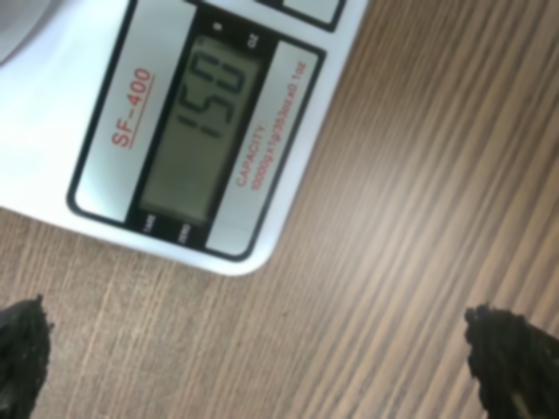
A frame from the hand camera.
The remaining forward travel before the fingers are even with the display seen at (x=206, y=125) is 5.1 centimetres.
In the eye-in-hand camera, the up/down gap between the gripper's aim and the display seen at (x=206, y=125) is 2.6 centimetres up.
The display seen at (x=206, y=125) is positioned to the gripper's left.
